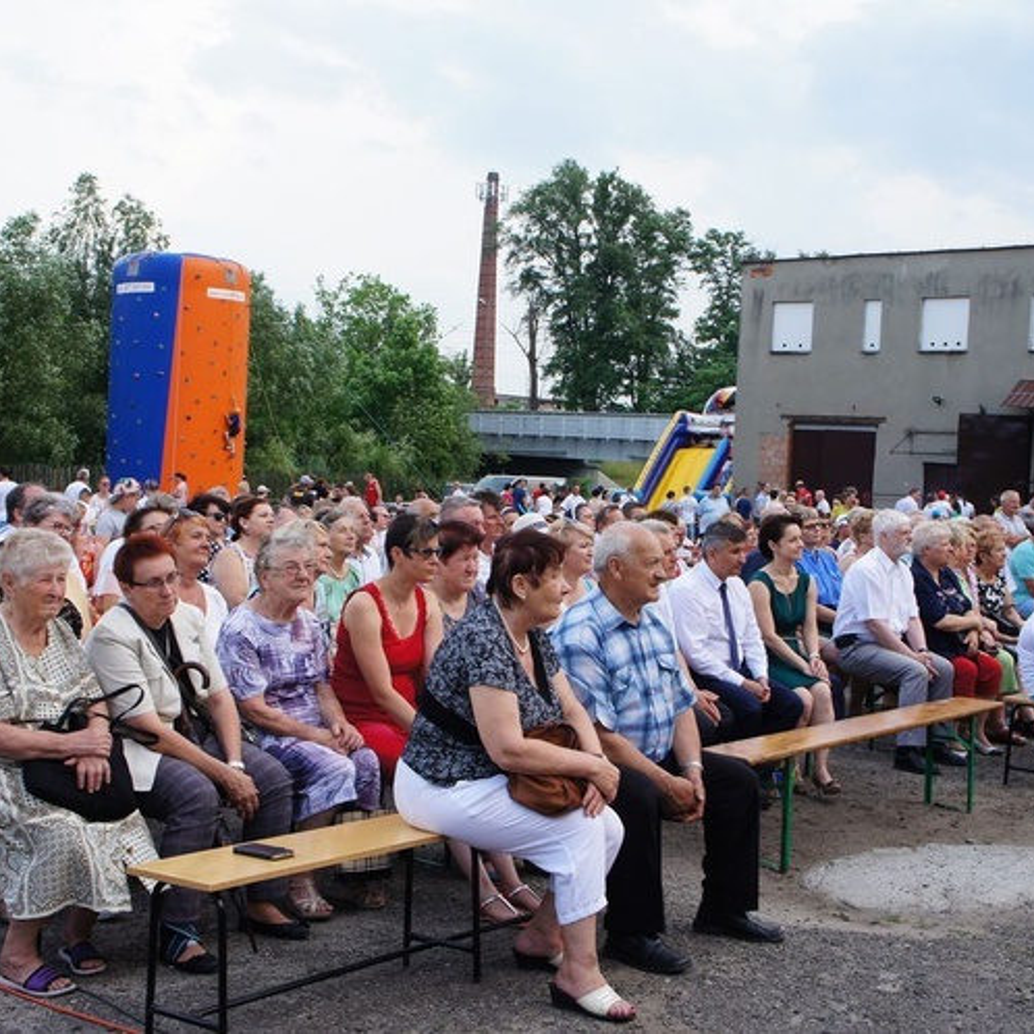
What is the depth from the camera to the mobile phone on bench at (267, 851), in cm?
454.3
